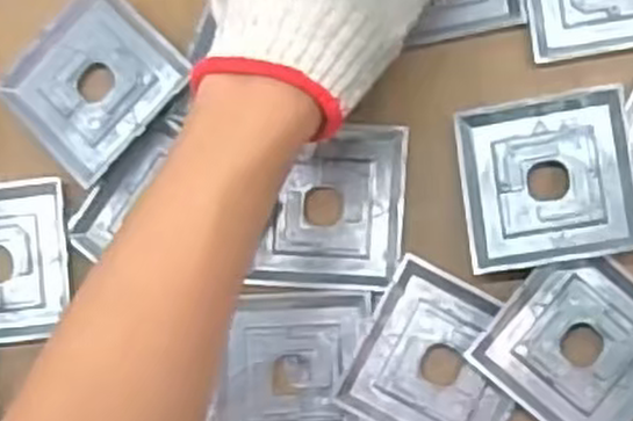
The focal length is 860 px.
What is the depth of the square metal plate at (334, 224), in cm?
48.1
